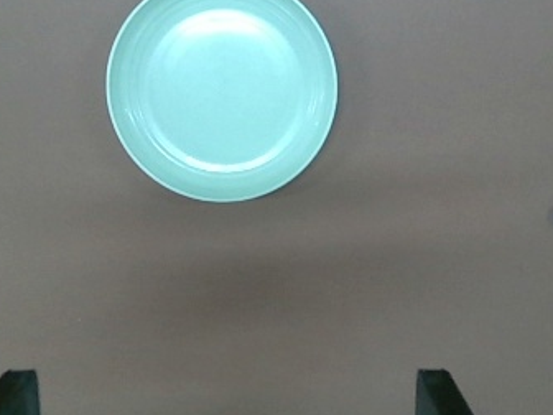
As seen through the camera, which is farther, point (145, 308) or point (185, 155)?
point (145, 308)

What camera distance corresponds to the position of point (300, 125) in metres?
0.560

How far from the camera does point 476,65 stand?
556 mm

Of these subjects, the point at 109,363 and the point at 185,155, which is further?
the point at 109,363

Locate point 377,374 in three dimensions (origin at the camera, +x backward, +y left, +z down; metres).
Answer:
(-0.631, -0.097, 0.159)

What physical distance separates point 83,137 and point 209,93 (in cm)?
12.3

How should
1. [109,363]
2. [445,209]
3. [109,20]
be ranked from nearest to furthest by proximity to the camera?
[109,20] < [445,209] < [109,363]

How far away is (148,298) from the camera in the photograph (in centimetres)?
61.1

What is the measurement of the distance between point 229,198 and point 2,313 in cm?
25.1

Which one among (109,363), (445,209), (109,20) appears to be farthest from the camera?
(109,363)

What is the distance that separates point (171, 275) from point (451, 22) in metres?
0.343

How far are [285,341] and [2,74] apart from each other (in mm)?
358

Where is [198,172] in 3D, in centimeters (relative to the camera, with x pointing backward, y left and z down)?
(-56.9, 7.0, -3.2)

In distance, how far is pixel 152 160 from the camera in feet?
1.829

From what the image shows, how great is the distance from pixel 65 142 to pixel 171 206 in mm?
113

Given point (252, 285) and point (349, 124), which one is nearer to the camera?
point (349, 124)

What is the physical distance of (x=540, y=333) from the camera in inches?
24.40

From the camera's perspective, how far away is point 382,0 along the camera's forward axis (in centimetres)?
54.2

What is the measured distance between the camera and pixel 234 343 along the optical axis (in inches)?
24.51

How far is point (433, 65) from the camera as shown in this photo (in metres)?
0.556

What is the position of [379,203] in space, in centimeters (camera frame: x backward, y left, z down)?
(-58.8, -9.4, -0.5)

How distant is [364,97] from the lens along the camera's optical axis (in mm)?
563

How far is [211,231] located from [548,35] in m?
0.349
